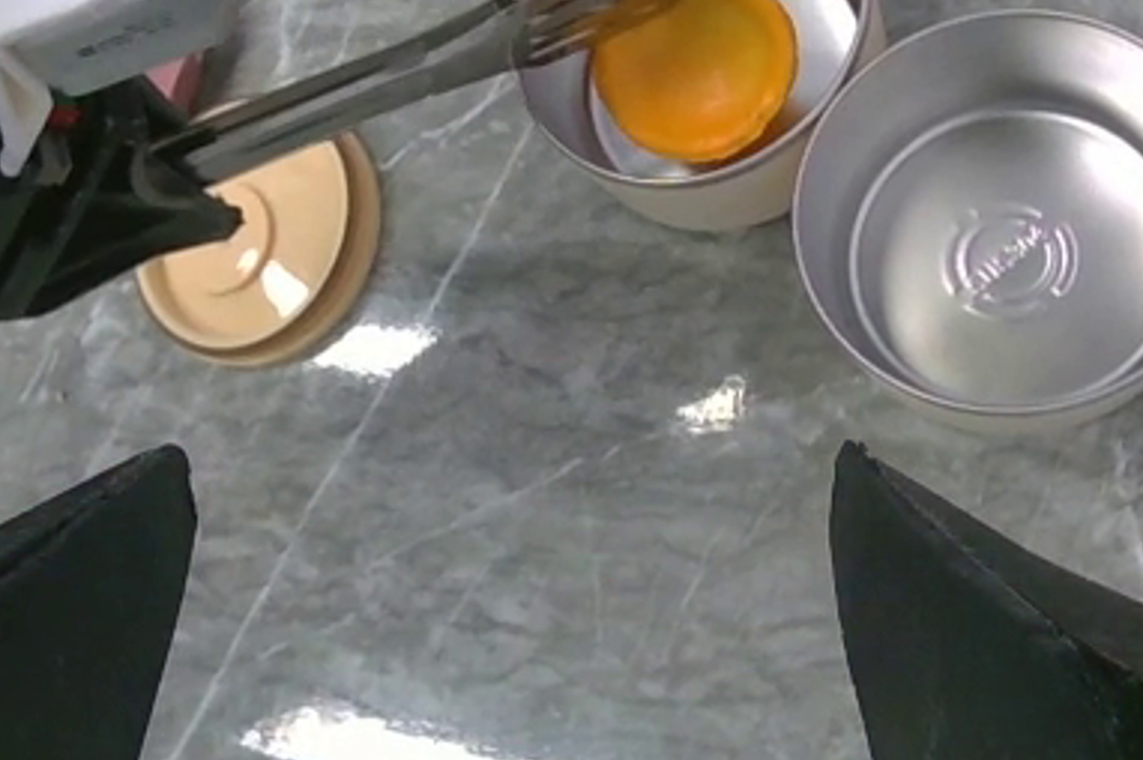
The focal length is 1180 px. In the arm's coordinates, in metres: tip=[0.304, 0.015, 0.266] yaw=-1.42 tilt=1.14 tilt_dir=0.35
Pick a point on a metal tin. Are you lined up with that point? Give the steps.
Metal tin: pixel (1018, 195)
Going straight down, the gripper lands at: (842, 553)
Offset right in the image ≈ 0.062 m
Offset up in the image ≈ 0.111 m
Image right, in the arm's axes = (cos(yaw), sin(yaw)) = (cos(-1.42), sin(-1.42)) = (0.150, -0.989)
Image up, in the arm's axes = (-sin(yaw), cos(yaw)) = (0.989, 0.150)
Move = offset right × image right + offset up × image up = 0.062 × (0.150, -0.989) + 0.111 × (0.989, 0.150) = (0.119, -0.045) m
Goal = tip + move = (0.304, 0.015) + (0.119, -0.045) = (0.423, -0.030) m
Length of the move = √(0.119² + (-0.045)²) = 0.127 m
Lined up (within 0.02 m)? 0.127 ≥ 0.02, so no
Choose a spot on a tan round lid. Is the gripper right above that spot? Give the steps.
Tan round lid: pixel (255, 300)
Going straight down, the gripper lands at: (842, 553)
Offset right in the image ≈ -0.225 m
Offset up in the image ≈ 0.102 m
Image right, in the arm's axes = (cos(yaw), sin(yaw)) = (cos(-1.42), sin(-1.42)) = (0.150, -0.989)
Image up, in the arm's axes = (-sin(yaw), cos(yaw)) = (0.989, 0.150)
Move = offset right × image right + offset up × image up = -0.225 × (0.150, -0.989) + 0.102 × (0.989, 0.150) = (0.067, 0.238) m
Goal = tip + move = (0.304, 0.015) + (0.067, 0.238) = (0.371, 0.253) m
Length of the move = √(0.067² + 0.238²) = 0.247 m
Lined up (within 0.02 m)? 0.247 ≥ 0.02, so no
